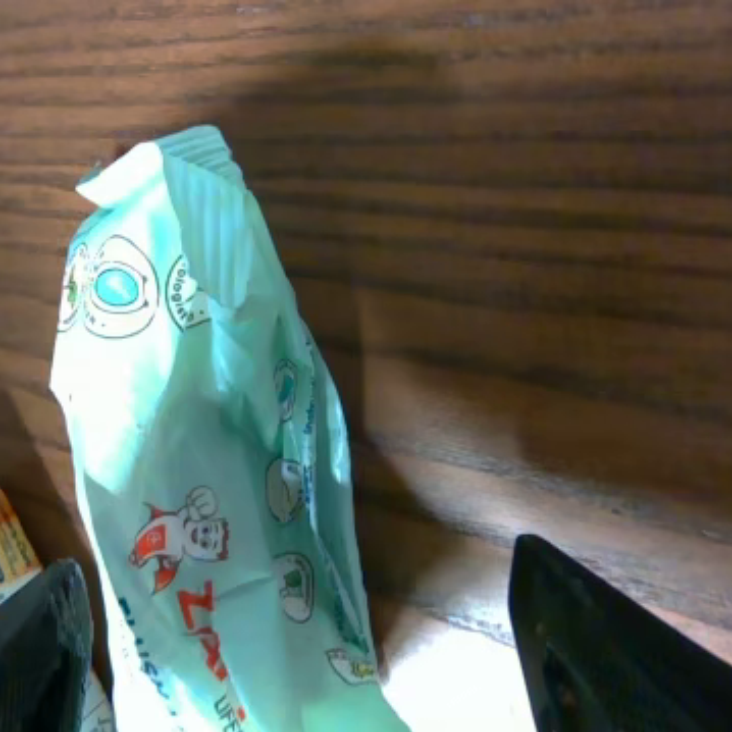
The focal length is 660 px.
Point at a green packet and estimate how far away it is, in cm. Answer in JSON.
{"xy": [192, 386], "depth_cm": 9.4}
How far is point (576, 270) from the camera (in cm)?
10.8
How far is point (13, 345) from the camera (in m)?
0.157
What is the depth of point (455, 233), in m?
0.115
